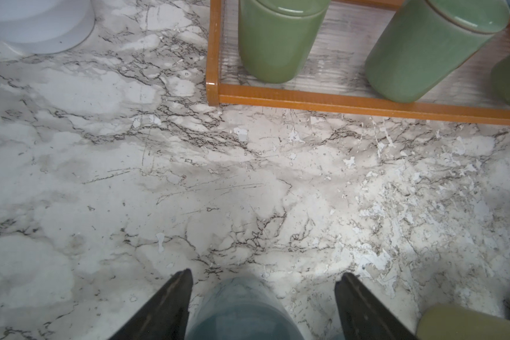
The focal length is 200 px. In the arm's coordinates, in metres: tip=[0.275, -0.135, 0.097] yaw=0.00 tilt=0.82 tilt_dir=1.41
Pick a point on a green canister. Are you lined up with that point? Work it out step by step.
Green canister: pixel (279, 16)
Going straight down, the gripper lands at: (245, 262)
Error right in the picture ~ 0.012 m
Error up in the picture ~ 0.162 m
Picture right, in the arm's axes = (cos(yaw), sin(yaw)) = (cos(0.00), sin(0.00)) = (1.000, 0.000)
Picture up, in the arm's axes = (-sin(yaw), cos(yaw)) = (0.000, 1.000)
Move = error right * picture right + error up * picture up = 0.012 * (1.000, 0.000) + 0.162 * (0.000, 1.000) = (0.012, 0.162) m
Target = tip + move = (0.275, -0.135) + (0.012, 0.162) = (0.287, 0.027) m
Distance to move = sqrt(0.012**2 + 0.162**2) = 0.162 m
Lined up (within 0.02 m)? 0.162 >= 0.02, so no
